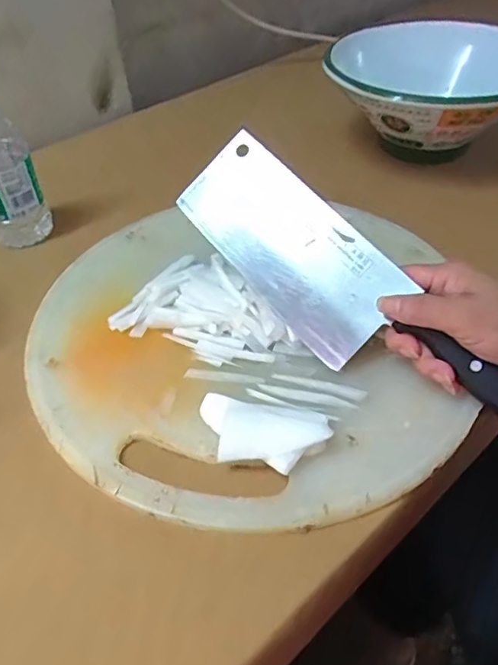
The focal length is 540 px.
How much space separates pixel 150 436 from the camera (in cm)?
35.6

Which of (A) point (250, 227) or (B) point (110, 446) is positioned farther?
(A) point (250, 227)

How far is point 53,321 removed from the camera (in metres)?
0.423

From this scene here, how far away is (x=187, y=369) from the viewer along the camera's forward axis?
39.2cm

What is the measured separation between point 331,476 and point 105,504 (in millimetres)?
139

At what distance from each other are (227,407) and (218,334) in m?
0.071

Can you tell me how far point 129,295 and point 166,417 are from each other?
13.2 cm

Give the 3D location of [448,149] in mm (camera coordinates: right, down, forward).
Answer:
(217, -199, 593)

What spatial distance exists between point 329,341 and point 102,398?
6.49 inches

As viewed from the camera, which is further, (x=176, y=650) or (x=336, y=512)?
(x=336, y=512)

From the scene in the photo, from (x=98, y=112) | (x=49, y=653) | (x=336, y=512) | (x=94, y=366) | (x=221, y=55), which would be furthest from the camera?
(x=221, y=55)

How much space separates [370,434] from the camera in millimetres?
350

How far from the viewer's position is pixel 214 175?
1.364ft

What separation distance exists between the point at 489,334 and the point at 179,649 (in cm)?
24.5

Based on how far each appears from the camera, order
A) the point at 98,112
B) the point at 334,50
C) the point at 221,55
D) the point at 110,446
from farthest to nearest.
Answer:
the point at 221,55
the point at 98,112
the point at 334,50
the point at 110,446

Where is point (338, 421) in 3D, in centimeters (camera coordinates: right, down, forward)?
(5.8, 5.8, 35.5)

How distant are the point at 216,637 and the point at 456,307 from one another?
0.761 feet

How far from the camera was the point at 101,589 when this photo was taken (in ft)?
0.973

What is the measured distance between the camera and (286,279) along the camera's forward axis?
0.396 metres

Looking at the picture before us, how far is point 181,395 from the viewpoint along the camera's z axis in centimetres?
37.6

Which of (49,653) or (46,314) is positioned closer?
(49,653)

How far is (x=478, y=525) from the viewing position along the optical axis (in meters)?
0.518

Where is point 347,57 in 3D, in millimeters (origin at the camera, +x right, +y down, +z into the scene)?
(110, -309, 609)
